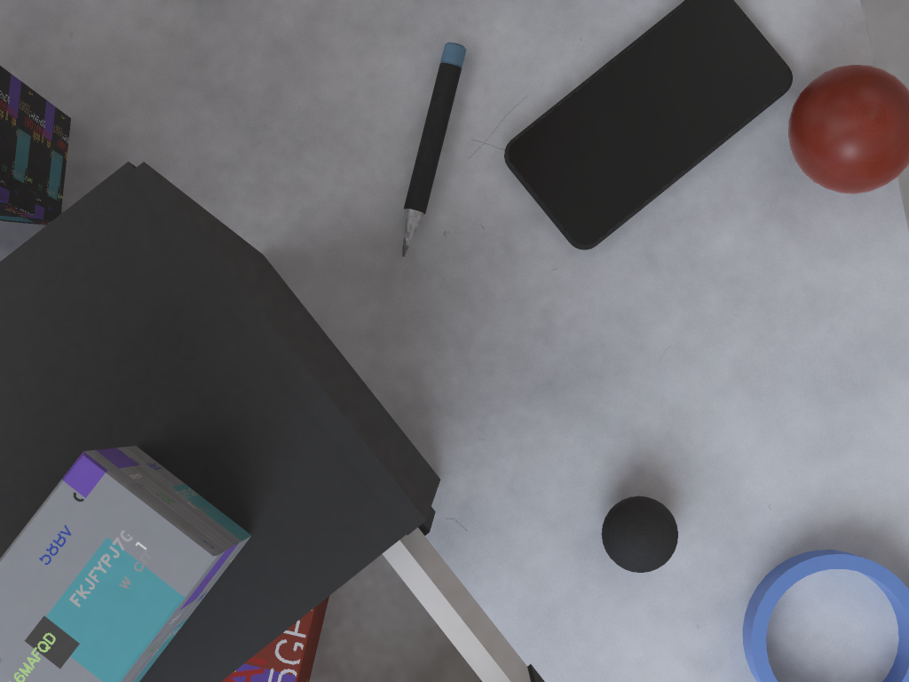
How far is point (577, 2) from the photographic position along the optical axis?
31.30 inches

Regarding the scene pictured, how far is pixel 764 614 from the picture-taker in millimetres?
754

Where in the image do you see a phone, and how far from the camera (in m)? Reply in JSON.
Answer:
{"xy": [647, 118], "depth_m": 0.783}

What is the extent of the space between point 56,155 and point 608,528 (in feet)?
1.154

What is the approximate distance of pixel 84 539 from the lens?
1.377 ft

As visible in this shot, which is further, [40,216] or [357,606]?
[40,216]

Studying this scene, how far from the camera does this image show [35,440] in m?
0.490

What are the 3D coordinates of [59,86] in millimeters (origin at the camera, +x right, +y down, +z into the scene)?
(-217, -139, 795)

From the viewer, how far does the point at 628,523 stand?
74.4cm

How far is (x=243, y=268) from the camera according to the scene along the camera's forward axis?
0.563 m

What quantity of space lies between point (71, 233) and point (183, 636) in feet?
0.463

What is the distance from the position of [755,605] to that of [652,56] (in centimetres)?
29.8

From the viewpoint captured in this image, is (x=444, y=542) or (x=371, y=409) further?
(x=444, y=542)

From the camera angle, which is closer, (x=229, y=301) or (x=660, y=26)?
(x=229, y=301)

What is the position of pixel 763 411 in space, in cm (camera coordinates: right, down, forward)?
(16.7, 3.8, 78.4)

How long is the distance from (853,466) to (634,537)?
0.438 feet

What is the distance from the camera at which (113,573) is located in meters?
0.419

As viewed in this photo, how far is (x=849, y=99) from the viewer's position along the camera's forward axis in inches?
28.63
